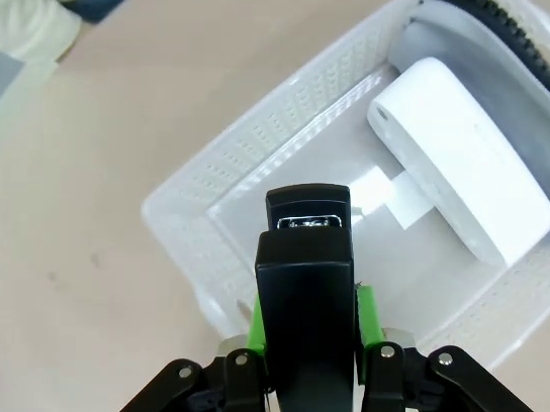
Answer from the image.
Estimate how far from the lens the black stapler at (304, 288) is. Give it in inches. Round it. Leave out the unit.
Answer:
4
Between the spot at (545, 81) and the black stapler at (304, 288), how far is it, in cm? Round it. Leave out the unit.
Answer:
18
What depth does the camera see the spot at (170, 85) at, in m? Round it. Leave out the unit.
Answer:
0.30
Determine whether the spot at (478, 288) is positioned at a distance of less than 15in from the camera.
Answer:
Yes
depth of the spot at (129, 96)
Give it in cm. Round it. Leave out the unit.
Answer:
30
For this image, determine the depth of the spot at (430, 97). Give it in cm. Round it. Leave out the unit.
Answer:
19
